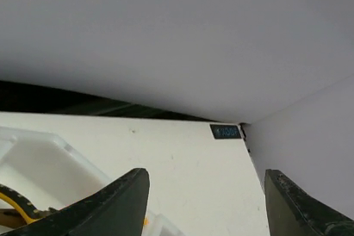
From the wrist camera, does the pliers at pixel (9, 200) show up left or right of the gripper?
Should be left.
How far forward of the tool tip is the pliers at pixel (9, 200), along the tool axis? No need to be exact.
The pliers at pixel (9, 200): 6 cm.
